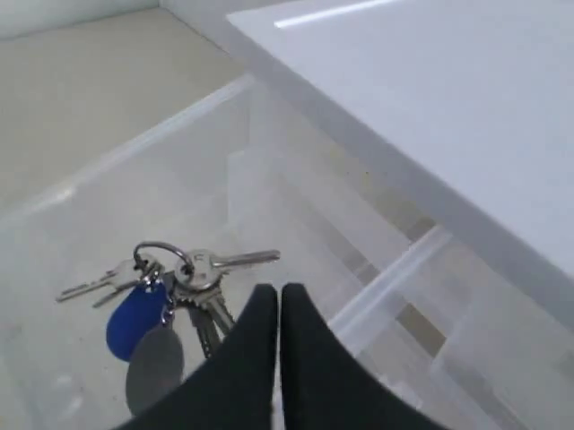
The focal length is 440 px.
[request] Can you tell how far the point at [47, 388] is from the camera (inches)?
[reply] 12.4 inches
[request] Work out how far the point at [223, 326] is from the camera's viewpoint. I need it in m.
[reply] 0.221 meters
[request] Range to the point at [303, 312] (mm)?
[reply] 98 millimeters
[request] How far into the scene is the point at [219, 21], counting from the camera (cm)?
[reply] 68.3 centimeters
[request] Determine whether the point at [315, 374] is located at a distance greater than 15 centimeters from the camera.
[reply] nope
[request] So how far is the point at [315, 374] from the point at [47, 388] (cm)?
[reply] 31.6 centimeters
